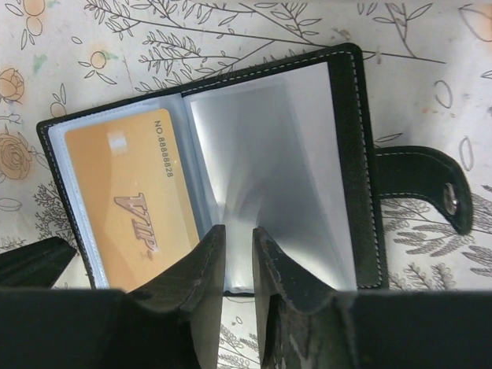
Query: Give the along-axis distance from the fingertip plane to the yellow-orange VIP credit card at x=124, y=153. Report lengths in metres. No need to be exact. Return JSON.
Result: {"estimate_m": 0.03}
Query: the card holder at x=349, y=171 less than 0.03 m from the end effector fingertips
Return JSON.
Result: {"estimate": false}
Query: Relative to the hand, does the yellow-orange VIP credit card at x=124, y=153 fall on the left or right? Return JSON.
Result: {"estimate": "left"}
